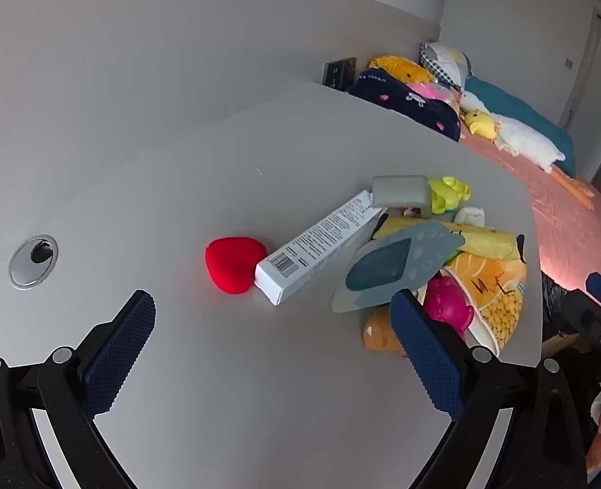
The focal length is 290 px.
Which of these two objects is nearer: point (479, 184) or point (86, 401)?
point (86, 401)

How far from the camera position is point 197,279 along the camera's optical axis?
8.49 inches

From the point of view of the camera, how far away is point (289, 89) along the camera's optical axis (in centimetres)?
48.8

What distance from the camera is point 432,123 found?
1.831 feet

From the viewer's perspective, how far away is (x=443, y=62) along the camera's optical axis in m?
1.411

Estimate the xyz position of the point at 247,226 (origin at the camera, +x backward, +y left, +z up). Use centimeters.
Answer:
(-26.0, 4.8, 1.6)

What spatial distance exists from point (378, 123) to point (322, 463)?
0.475m

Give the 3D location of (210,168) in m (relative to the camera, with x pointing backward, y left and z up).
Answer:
(-0.306, 0.101, 0.085)

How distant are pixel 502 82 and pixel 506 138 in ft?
4.987

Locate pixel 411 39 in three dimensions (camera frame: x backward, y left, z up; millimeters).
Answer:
(-1123, -604, 1026)

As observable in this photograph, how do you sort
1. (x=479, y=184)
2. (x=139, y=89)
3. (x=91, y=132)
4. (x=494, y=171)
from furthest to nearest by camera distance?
1. (x=494, y=171)
2. (x=479, y=184)
3. (x=139, y=89)
4. (x=91, y=132)

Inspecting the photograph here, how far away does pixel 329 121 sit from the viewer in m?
0.425

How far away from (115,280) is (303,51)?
49.5cm

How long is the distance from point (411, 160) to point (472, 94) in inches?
65.26

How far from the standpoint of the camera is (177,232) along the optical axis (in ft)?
0.789

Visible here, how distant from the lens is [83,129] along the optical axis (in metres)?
0.205

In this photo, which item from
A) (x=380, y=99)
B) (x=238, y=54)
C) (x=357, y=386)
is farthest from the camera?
(x=380, y=99)

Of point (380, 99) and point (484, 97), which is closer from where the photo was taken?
point (380, 99)

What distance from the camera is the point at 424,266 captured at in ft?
0.564

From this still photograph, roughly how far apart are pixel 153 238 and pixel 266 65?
0.333 meters

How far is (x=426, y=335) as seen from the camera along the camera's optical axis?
8.3 cm

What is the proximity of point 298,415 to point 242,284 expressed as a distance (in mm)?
101

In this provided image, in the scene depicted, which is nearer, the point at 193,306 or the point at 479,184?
the point at 193,306
